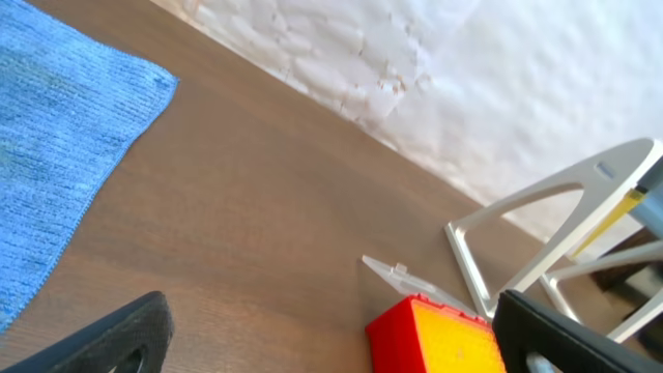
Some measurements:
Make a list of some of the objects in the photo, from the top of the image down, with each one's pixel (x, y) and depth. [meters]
- blue cloth: [73, 105], 0.287 m
- white plastic stand: [604, 177], 0.395 m
- red and yellow box: [416, 335], 0.271 m

